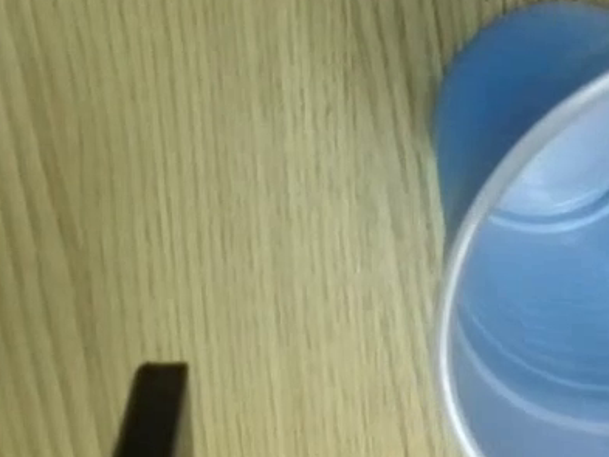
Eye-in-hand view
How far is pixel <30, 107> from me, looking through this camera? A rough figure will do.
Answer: Pixel <30, 107> sits about 28cm away.
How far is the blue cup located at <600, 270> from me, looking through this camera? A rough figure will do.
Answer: The blue cup located at <600, 270> sits about 26cm away.
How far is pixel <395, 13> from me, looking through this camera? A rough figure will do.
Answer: Pixel <395, 13> sits about 27cm away.
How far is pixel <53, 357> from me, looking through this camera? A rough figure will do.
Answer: Pixel <53, 357> sits about 31cm away.
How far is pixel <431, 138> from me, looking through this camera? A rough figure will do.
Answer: Pixel <431, 138> sits about 29cm away.
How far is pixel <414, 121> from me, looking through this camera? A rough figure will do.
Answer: Pixel <414, 121> sits about 28cm away.
